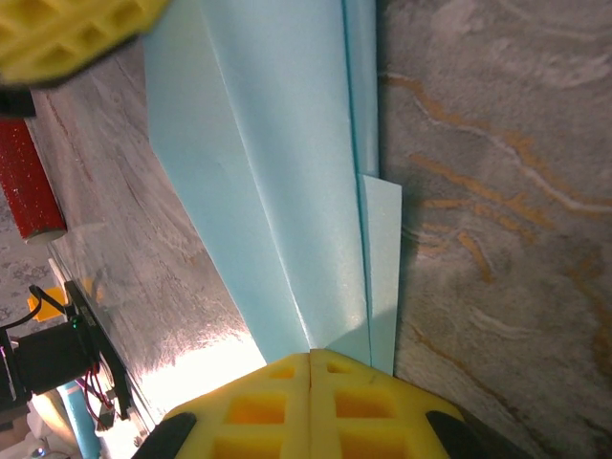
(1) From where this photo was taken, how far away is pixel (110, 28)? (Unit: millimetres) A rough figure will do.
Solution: 102 mm
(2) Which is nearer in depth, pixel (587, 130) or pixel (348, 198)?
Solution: pixel (587, 130)
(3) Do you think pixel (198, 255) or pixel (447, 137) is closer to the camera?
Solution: pixel (447, 137)
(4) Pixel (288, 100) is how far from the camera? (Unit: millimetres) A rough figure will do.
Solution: 74 mm
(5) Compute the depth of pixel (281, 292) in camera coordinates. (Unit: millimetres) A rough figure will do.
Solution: 98 mm
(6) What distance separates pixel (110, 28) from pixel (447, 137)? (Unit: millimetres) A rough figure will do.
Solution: 98 mm
